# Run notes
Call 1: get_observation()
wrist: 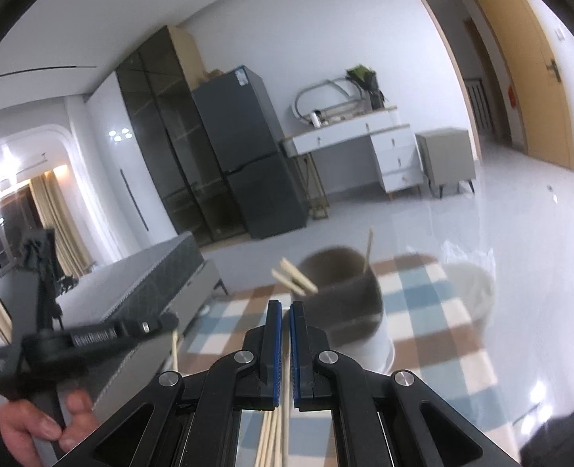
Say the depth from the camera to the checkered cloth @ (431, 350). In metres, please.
Around 0.29 metres
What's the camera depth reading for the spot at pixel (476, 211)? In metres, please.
Around 1.20 metres
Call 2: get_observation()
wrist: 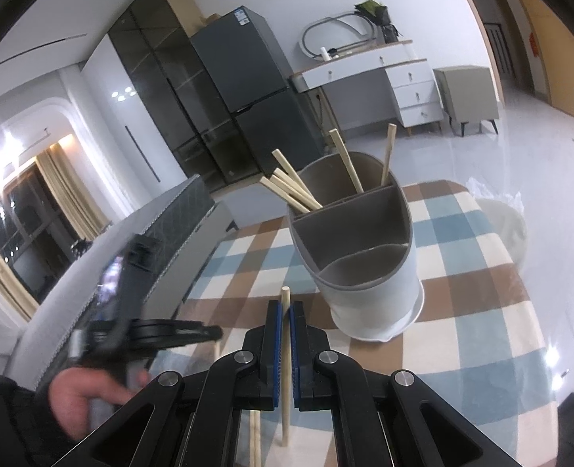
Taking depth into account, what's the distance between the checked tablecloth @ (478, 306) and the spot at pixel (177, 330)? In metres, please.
Around 0.31 metres
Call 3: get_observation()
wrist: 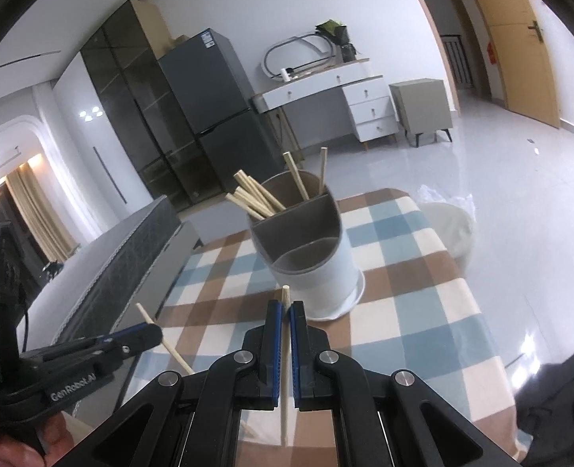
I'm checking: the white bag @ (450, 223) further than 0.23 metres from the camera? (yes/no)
Yes
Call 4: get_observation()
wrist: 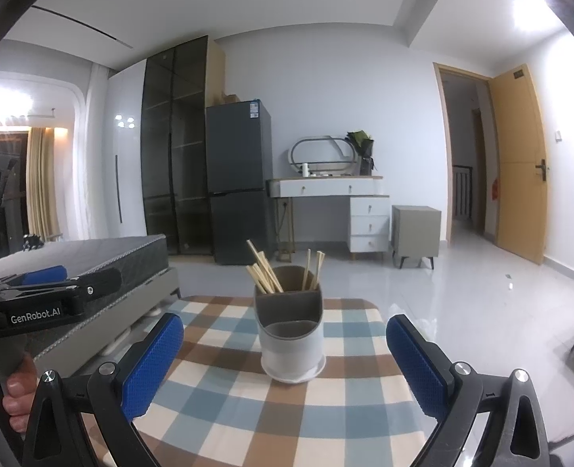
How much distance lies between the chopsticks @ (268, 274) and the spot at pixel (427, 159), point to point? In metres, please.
Around 2.42 metres
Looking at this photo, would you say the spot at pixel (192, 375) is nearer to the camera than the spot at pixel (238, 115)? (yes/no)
Yes
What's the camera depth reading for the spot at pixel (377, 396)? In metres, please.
Around 0.31 metres
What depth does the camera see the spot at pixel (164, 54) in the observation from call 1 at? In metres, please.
Around 1.61 metres
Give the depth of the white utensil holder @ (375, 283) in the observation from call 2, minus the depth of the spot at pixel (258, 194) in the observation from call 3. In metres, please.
-0.13 metres
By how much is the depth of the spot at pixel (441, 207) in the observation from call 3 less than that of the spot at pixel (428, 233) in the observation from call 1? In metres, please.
0.58 metres
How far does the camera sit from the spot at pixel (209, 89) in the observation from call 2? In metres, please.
Around 1.68 metres
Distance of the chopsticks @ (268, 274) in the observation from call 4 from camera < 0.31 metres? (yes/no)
No
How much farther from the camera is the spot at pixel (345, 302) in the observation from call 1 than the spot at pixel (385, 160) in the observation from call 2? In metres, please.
0.10 metres
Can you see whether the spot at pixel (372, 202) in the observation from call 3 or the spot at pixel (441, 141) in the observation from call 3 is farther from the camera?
The spot at pixel (441, 141) in the observation from call 3
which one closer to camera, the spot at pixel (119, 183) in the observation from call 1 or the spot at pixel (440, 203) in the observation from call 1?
The spot at pixel (440, 203) in the observation from call 1
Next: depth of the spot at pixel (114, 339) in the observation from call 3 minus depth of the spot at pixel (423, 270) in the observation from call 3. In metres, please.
Around -0.19 metres
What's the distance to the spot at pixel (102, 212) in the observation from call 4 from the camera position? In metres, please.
Around 2.29 metres
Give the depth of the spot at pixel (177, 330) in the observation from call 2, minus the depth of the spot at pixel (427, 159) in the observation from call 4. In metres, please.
-1.97 metres
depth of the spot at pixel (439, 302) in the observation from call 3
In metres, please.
Around 0.26 metres
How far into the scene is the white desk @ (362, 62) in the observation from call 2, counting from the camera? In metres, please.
Around 1.31 metres
